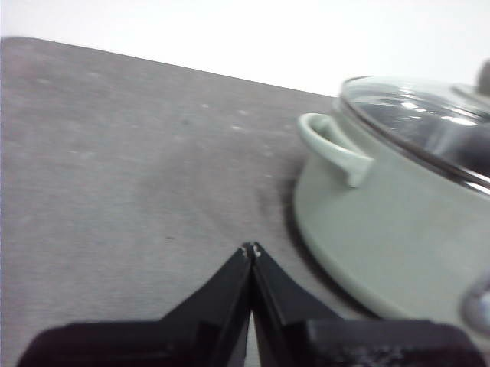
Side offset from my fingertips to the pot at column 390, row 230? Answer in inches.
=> right by 3.7
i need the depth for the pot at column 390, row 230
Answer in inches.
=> 9.2
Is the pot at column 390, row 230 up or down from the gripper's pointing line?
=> down
